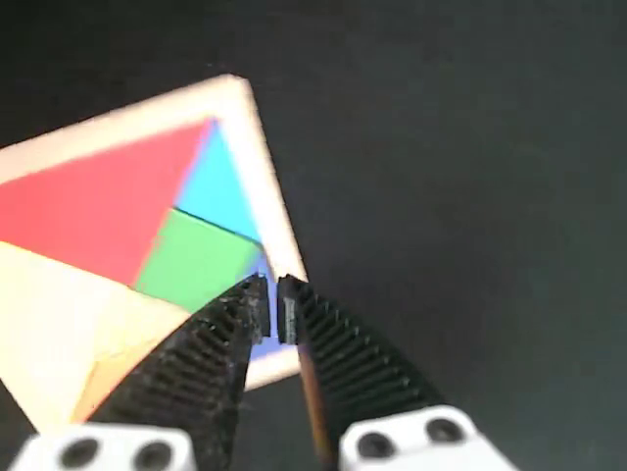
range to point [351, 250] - 187 millimetres
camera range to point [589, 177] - 199 millimetres
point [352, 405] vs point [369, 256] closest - point [352, 405]
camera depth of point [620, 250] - 216 millimetres
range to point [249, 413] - 203 millimetres
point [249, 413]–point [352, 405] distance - 132 millimetres
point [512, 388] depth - 232 millimetres
